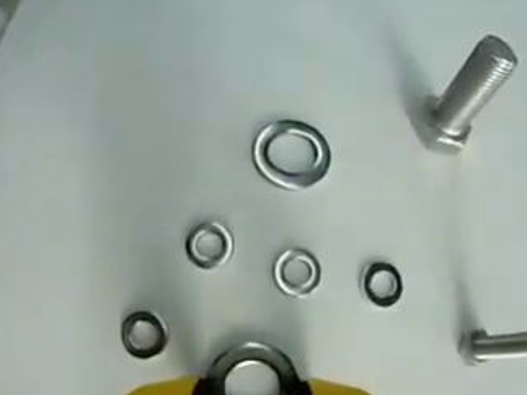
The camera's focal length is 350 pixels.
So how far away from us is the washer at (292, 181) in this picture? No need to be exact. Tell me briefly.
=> The camera is separated from the washer at (292, 181) by 152 millimetres.
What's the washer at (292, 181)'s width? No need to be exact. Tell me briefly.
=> The physical width of the washer at (292, 181) comes out to 36 millimetres.
